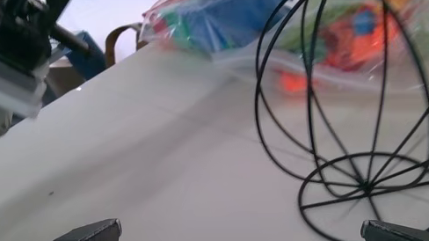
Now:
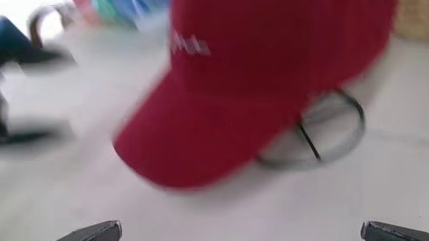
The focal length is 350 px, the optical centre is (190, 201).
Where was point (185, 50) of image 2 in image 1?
moved
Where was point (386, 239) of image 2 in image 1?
on the gripper
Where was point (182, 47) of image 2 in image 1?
moved
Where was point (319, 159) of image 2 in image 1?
hidden
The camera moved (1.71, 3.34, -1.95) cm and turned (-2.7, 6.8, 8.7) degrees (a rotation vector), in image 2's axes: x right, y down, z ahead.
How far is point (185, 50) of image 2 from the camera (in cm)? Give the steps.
Same point in image 1: it moved, so can't triangulate
Depth by eye ≈ 26.9 cm
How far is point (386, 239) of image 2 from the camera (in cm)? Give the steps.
Same point in image 1: it moves with the camera, so can't triangulate
Depth by eye ≈ 8.8 cm
